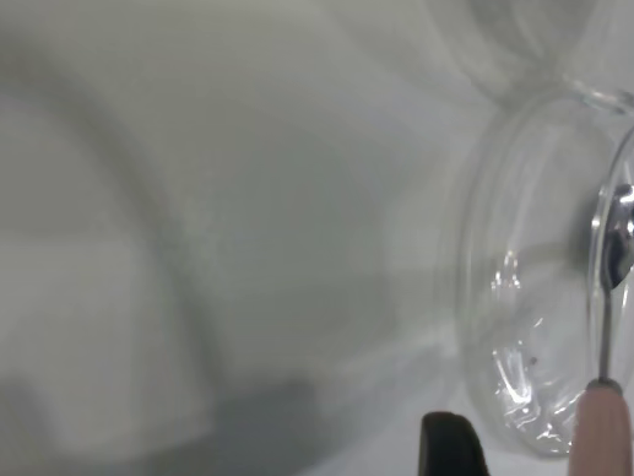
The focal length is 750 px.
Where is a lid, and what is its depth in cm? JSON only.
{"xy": [554, 165], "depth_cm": 19.5}
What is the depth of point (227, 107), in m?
0.117
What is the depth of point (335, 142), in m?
0.135
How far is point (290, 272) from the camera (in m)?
0.129
